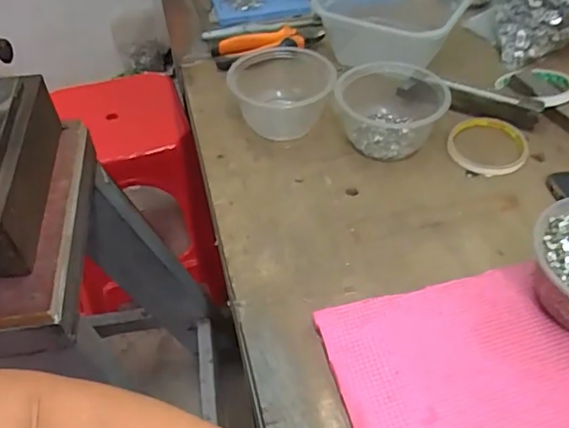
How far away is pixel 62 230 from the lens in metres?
0.56

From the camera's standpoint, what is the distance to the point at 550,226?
414mm

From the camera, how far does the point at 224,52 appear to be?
707 mm

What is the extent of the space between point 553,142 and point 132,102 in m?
0.77

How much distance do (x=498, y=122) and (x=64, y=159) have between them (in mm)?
499

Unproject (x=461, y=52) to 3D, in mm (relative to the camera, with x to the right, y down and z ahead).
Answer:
(257, -235, 777)

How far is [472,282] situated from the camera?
1.478 ft

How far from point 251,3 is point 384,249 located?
48.1cm

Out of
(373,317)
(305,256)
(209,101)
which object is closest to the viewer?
(373,317)

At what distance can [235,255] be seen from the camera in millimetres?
487

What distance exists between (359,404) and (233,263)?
0.17m

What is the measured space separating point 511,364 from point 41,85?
0.58m

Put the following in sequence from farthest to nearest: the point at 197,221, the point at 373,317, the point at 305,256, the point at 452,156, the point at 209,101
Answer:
the point at 197,221 > the point at 209,101 > the point at 452,156 > the point at 305,256 > the point at 373,317

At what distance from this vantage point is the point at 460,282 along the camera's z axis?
450mm

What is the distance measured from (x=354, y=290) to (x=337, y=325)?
47mm

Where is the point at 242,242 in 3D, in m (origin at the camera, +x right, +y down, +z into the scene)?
(-0.039, 0.026, 0.496)

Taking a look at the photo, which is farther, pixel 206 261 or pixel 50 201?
pixel 206 261

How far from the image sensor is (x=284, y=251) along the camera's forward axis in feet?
1.59

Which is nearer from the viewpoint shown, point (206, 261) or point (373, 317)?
point (373, 317)

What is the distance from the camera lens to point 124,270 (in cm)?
90.8

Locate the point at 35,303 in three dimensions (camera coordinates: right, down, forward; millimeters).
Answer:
(-231, 83, 496)

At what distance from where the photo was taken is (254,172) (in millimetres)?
565

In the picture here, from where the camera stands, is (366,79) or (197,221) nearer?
(366,79)
